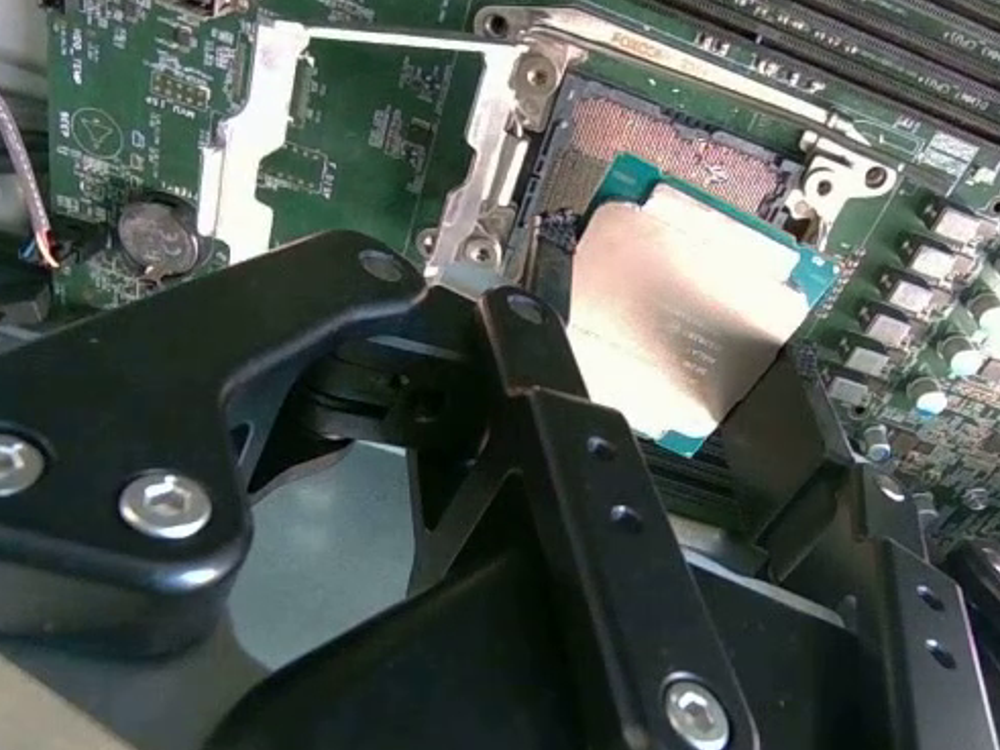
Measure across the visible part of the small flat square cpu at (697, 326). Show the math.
True size ≈ 4.2 cm
Edge pixels: (573, 260), (769, 364)
Apparent size = √((769 - 573)² + (364 - 260)²) = 222 px
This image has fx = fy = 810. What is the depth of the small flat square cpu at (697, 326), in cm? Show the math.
Depth = focal length × true size / apparent size = 810 × 4.2 / 222 = 15.3 cm
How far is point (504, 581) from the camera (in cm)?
7.3
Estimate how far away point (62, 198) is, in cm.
20.4
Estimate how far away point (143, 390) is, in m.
0.070
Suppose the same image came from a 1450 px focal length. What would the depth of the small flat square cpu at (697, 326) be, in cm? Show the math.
Depth = focal length × true size / apparent size = 1450 × 4.2 / 222 = 27.4 cm
